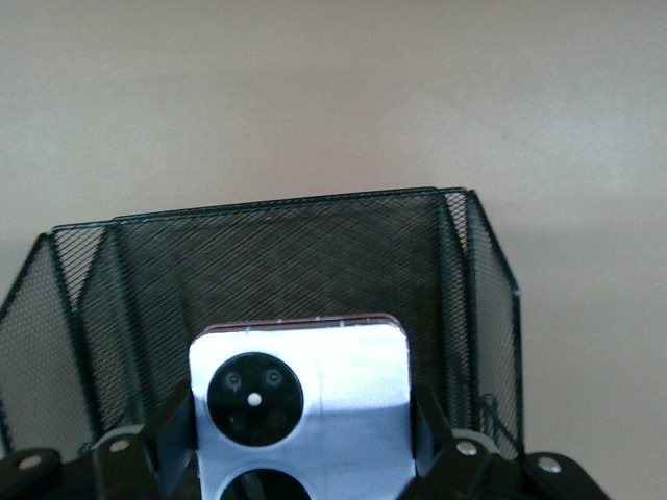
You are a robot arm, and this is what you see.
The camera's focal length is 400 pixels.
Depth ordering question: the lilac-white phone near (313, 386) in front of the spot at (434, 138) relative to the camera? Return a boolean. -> True
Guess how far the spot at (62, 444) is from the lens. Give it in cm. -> Approximately 21.7 cm.
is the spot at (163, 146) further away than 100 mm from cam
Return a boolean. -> True
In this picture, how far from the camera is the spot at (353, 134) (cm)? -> 29.8 cm or so.
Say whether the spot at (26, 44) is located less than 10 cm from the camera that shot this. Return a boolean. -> False
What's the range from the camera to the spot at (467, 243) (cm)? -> Somewhere near 25.0 cm.
